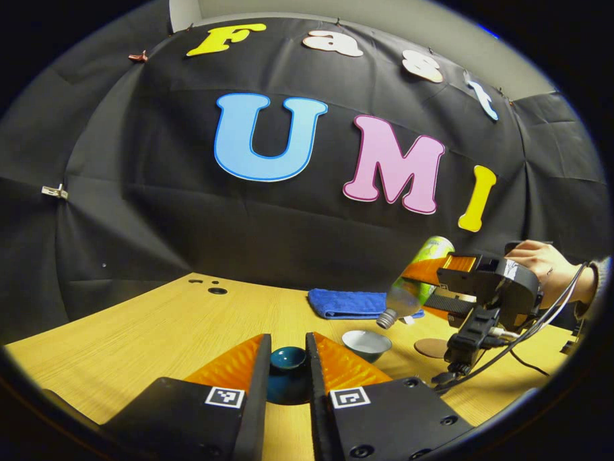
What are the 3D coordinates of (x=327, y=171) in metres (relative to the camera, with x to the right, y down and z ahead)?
(0.061, -0.194, 0.601)

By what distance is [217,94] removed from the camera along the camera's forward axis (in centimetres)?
50.7

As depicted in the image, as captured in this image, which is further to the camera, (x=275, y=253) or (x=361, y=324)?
(x=275, y=253)

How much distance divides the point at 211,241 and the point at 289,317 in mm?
351

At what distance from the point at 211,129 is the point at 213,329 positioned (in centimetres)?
59.1

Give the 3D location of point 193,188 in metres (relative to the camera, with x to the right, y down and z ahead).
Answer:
(-0.330, -0.144, 0.557)

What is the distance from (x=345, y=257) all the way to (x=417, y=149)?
48.7 centimetres

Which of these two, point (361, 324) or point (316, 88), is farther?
point (316, 88)

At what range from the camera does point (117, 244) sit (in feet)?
1.676

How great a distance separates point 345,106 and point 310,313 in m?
0.698

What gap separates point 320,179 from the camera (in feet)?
1.972

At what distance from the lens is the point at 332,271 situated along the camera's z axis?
25.83 inches

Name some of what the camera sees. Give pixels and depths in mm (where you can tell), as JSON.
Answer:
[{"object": "uncovered teacup", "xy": [365, 342]}, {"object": "wooden table", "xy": [175, 326], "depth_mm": 265}, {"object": "bottle", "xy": [412, 284], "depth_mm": 268}, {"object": "dark teal teacup lid", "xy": [288, 370]}, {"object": "folded blue cloth", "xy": [347, 302], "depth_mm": 504}, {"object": "round brown coaster", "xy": [431, 347], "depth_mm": 314}]

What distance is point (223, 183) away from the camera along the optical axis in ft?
1.865

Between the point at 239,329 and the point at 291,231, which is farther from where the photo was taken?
the point at 291,231

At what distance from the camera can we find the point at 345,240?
64.1 cm

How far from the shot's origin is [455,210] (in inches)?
26.67

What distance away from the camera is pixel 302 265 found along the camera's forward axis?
2.106 feet
